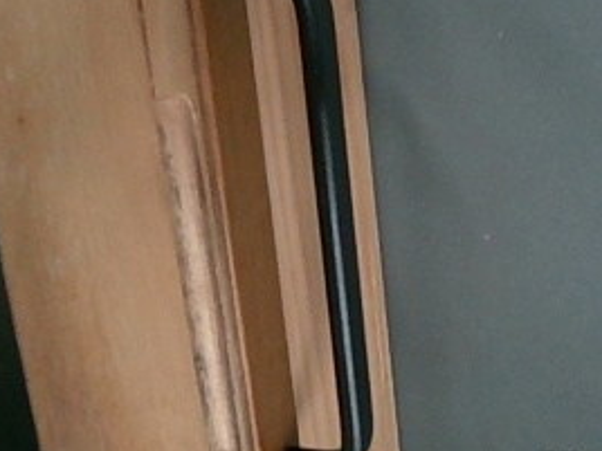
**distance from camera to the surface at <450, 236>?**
38 centimeters.

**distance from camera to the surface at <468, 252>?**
38 centimeters.

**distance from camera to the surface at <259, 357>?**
27 centimeters.

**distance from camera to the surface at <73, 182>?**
19 centimeters.

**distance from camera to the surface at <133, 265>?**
21 centimeters.

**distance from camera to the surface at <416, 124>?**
37 centimeters.

